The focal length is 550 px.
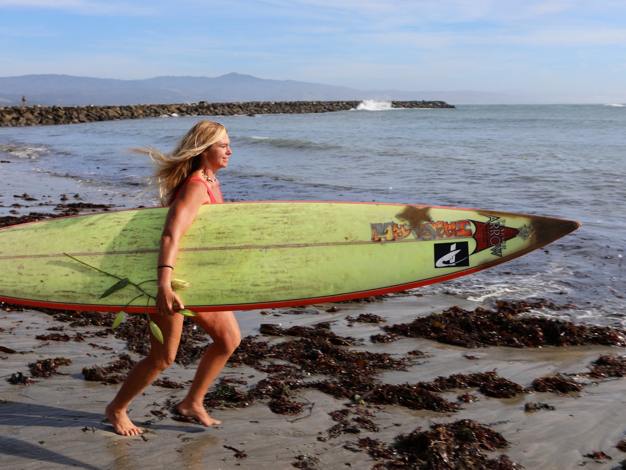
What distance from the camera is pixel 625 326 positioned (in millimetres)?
4848

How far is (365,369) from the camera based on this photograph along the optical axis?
373cm

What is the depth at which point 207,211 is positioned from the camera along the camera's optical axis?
3090 mm

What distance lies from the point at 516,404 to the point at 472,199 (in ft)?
29.5

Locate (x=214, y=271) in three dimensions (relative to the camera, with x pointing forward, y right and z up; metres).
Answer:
(3.01, -0.54, -0.20)

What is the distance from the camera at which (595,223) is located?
9.23 m

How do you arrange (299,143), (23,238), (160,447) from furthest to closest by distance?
(299,143) > (23,238) > (160,447)

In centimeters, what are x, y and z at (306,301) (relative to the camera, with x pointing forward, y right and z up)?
(318, -4, -38)

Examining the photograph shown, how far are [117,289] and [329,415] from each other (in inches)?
53.2

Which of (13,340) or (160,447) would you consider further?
(13,340)

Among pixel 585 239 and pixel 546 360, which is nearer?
pixel 546 360

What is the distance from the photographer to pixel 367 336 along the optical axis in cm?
440

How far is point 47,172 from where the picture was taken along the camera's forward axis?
15797 millimetres

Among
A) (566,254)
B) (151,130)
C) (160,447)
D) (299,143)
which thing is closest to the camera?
(160,447)

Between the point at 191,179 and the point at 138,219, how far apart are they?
1.92 ft

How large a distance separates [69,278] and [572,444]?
113 inches

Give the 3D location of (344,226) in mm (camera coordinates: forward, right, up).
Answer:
(3335, 194, 53)

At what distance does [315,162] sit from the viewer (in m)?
19.7

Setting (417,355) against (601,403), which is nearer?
(601,403)

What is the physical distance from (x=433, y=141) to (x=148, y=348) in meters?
26.0

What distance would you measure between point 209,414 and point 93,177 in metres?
13.5

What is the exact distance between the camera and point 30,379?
335 centimetres

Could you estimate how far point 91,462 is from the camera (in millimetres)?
2552
